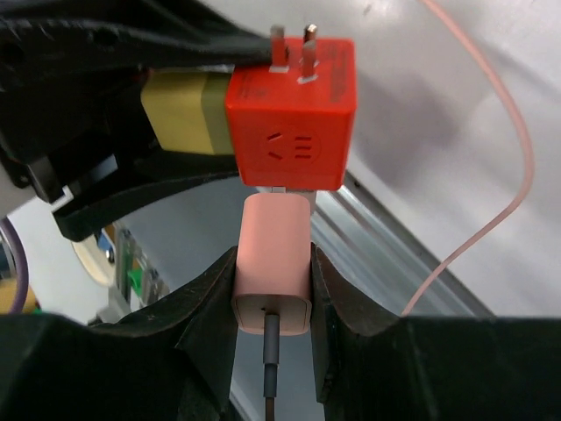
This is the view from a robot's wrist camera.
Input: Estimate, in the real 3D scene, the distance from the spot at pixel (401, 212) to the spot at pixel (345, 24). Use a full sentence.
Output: The real-world distance between the spot at pixel (401, 212) and the spot at pixel (345, 24) is approximately 0.15 metres.
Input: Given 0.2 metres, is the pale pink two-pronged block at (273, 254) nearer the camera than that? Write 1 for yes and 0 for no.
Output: 1
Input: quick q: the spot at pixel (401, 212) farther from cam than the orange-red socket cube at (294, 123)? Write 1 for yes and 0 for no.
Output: 1
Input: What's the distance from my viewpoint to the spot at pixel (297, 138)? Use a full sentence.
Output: The distance from the camera to the spot at pixel (297, 138) is 0.16 metres.
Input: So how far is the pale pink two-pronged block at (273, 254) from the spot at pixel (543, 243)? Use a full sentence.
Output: The straight-line distance between the pale pink two-pronged block at (273, 254) and the spot at pixel (543, 243) is 0.19 metres.
